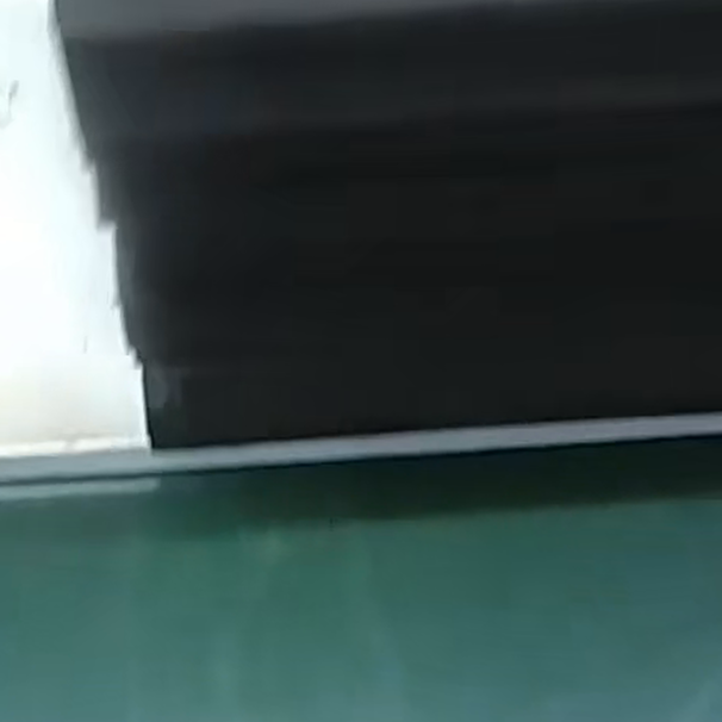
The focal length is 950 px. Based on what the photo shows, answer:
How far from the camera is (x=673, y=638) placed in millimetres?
341

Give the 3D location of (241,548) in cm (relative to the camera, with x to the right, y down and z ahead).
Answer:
(-4.3, 6.3, 33.7)

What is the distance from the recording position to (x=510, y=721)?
12.60 inches

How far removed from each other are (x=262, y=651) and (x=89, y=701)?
0.188 ft

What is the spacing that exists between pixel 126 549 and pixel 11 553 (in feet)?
0.13

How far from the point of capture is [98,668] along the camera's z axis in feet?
1.04

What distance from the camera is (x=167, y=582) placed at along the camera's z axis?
0.33 m

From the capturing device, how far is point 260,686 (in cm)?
31.5

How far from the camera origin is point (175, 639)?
1.060 feet

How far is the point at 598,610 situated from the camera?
34.0 centimetres

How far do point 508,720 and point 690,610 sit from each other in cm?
7.3

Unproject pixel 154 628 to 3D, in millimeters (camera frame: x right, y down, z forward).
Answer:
(-70, 88, 325)

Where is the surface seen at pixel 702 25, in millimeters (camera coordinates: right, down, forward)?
(53, -53, 152)

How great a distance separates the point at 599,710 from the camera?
32.7 cm

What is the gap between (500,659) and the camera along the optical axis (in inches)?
12.88

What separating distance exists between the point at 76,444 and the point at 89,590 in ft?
0.16
